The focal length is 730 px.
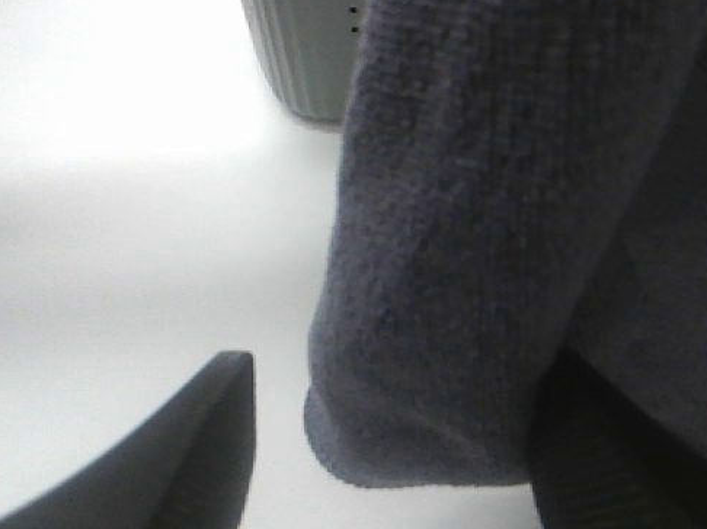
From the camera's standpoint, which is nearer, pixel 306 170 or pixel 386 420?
pixel 386 420

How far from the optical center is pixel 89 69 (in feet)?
1.448

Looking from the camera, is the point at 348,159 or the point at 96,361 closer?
the point at 348,159

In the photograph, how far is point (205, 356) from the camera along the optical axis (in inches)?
11.32

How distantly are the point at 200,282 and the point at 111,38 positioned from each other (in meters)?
0.231

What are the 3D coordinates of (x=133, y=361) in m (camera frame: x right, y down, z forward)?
(-0.085, 0.037, 0.291)

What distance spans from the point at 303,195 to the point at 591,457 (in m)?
0.262

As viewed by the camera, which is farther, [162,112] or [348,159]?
[162,112]

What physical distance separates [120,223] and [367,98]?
0.891ft

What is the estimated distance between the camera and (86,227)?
0.346 metres

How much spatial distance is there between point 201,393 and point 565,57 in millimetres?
64

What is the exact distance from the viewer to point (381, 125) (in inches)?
3.80

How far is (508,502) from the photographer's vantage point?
0.236 meters

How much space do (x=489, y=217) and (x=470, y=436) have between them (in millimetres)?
36

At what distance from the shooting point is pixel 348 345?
102 millimetres

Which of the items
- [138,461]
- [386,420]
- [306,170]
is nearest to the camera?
[138,461]

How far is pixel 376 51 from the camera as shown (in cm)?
9.4

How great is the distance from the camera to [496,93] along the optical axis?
0.085m

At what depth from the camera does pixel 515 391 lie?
104mm

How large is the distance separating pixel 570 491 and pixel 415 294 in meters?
0.034

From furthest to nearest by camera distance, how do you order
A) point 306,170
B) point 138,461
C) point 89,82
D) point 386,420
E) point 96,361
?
point 89,82, point 306,170, point 96,361, point 386,420, point 138,461

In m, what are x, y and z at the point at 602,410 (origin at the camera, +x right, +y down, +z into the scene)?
(0.033, 0.019, 0.096)

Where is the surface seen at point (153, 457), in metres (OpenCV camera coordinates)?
(-0.023, 0.022, 0.086)
